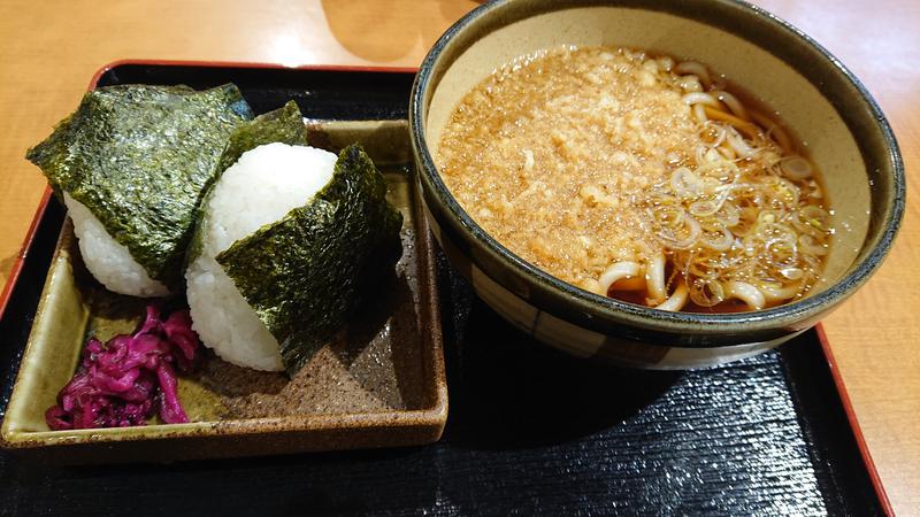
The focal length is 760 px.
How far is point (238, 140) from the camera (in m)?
0.295
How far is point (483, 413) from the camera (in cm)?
26.4
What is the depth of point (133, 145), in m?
0.282
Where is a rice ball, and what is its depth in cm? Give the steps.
Location: (236, 221)
Edges: (215, 352), (277, 143)
Size in pixels = √((277 − 215)² + (352 − 143)²) = 218 px
Physical size ≈ 7.7 cm
Distance from the camera = focal length × physical size ÷ size in pixels = 760 × 7.7 ÷ 218 = 26.8 cm
